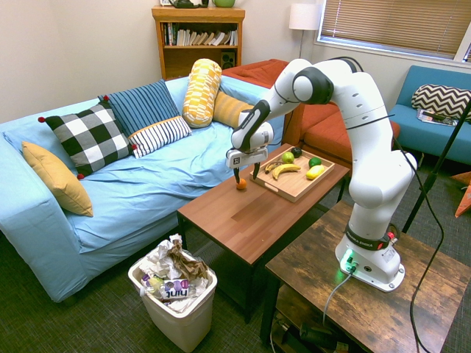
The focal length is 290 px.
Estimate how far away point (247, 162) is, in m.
1.330
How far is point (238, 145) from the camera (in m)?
1.130
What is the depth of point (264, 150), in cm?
133.4
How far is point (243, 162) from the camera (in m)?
1.321
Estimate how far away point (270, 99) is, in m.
0.989
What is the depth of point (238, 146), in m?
1.132
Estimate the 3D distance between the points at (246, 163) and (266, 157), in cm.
10.4
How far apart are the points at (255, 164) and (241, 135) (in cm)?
28.7
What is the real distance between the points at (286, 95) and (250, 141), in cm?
24.1
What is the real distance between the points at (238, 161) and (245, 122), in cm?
26.6
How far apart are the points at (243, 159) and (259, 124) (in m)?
0.297
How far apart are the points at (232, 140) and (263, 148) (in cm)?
21.6
